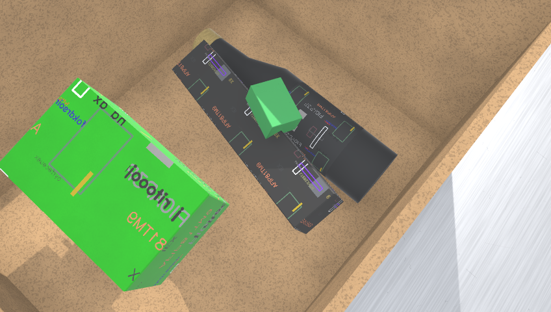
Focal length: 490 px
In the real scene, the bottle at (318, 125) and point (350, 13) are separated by 5 inches, point to point.
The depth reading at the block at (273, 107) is 16 inches.
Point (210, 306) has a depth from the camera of 17 inches.
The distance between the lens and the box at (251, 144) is 16 inches.
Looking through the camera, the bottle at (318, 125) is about 18 inches away.
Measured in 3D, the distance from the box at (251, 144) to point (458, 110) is 8 inches.
